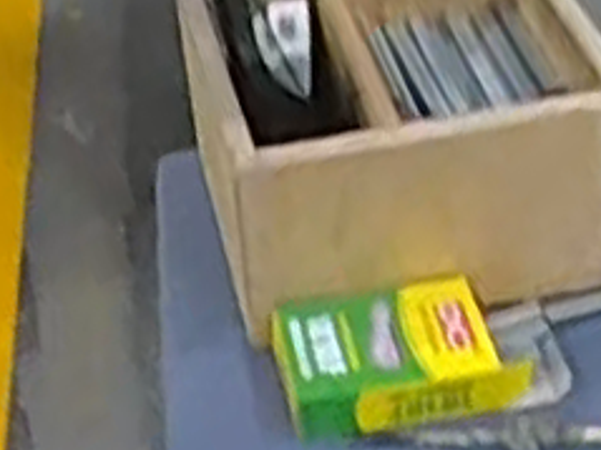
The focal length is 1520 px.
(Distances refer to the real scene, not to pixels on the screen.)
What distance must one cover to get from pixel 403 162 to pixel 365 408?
0.133 meters

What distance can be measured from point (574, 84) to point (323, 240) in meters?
0.182

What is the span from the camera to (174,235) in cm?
94.6

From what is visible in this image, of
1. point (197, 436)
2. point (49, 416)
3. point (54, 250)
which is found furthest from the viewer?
point (54, 250)

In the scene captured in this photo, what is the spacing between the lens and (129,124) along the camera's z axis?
2298 mm

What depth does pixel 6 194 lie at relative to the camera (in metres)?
2.197

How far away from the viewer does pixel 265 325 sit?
0.848m

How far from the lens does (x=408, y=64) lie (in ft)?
3.056

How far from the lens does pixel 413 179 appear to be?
2.714 ft

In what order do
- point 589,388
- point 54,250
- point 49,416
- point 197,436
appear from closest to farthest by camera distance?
point 197,436 < point 589,388 < point 49,416 < point 54,250

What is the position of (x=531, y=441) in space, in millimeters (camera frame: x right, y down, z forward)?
(119, 112, 795)

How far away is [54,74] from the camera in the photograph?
2493 mm

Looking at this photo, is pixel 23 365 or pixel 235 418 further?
pixel 23 365

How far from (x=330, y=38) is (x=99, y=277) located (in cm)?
117.7

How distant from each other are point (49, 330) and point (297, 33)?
114.3cm

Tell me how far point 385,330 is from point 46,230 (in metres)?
1.354

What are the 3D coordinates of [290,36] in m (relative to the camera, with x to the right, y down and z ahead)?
(-0.006, -0.112, 0.903)

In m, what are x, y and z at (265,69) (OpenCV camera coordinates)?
(-0.020, -0.089, 0.872)

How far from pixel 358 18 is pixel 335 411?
0.259 meters

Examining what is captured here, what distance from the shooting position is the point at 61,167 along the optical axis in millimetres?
2250

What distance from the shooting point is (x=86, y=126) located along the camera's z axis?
7.658 ft

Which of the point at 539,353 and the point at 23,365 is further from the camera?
the point at 23,365

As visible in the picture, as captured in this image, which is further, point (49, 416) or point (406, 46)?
point (49, 416)
